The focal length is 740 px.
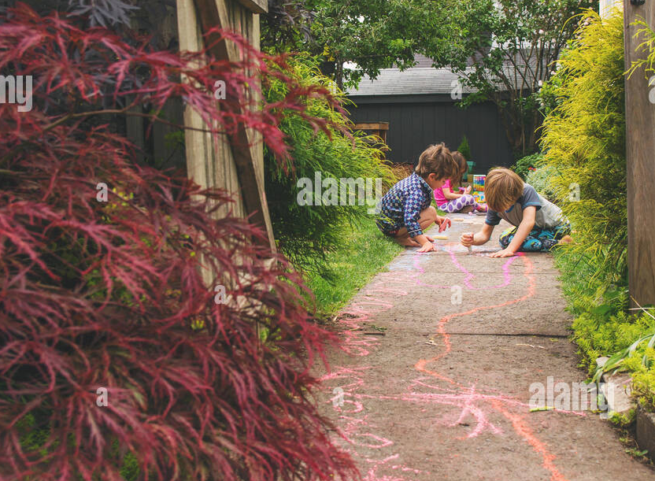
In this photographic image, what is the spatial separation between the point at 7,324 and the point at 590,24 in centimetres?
353

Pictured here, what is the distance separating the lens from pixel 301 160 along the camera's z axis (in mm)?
4196

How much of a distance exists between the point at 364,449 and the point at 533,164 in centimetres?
1230

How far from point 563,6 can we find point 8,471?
16.6 meters

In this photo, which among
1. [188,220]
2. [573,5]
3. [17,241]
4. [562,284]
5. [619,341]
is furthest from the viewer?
[573,5]

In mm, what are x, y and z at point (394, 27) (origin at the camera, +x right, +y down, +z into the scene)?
(1464, -4674, 16241)

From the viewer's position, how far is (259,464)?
2.01m

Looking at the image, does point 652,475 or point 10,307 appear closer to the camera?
point 10,307

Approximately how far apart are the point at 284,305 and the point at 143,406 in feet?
1.61

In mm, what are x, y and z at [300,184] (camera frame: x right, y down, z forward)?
(-155, -320, 4245)

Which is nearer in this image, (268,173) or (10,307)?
(10,307)

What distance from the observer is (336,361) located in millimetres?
4037

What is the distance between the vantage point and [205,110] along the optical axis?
1.90m

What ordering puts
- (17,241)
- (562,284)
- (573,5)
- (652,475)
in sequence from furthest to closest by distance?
(573,5) → (562,284) → (652,475) → (17,241)

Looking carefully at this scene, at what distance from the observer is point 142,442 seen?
1753 millimetres

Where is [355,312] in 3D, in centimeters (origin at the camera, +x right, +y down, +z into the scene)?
(19, 49, 512)

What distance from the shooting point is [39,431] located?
2131 millimetres

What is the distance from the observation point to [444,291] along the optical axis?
5754 mm

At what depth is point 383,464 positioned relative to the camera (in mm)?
2746

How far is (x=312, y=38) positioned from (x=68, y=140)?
2.96 m

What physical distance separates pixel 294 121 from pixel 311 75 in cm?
97

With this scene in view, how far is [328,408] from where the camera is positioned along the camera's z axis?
3.32 m

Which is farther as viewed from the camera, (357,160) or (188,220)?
(357,160)
